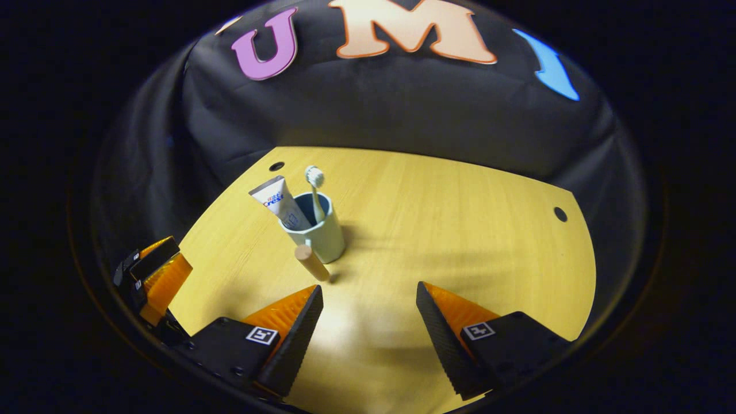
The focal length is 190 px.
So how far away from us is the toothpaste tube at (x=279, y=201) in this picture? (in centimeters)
approx. 17.6 cm
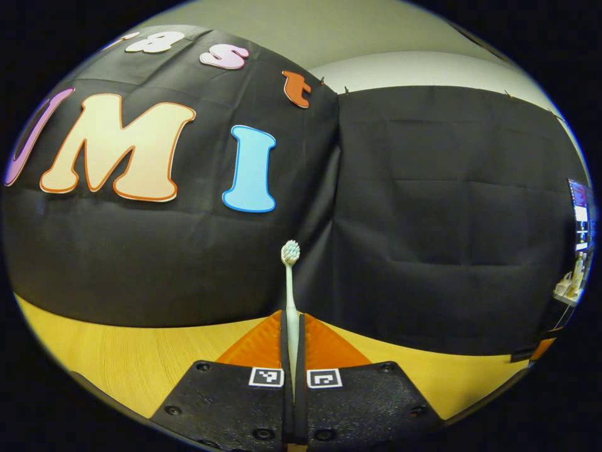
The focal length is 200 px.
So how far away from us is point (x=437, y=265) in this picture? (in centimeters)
approx. 60.2 cm
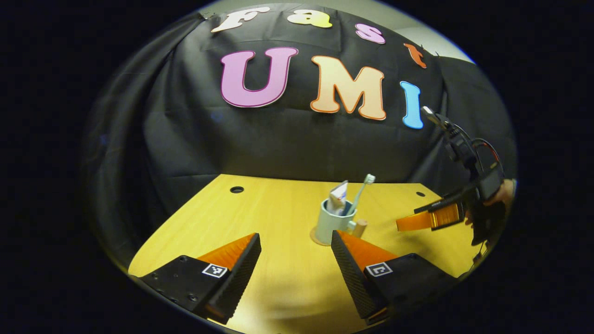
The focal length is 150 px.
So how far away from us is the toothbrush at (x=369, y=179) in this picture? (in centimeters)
approx. 25.2 cm
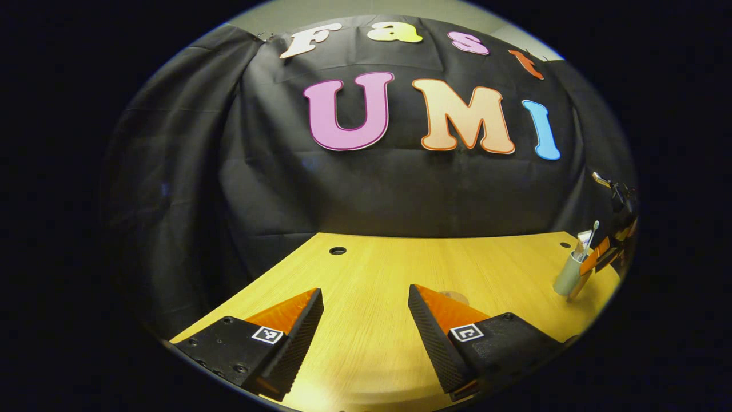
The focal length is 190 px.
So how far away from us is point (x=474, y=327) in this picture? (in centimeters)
approx. 6.4 cm
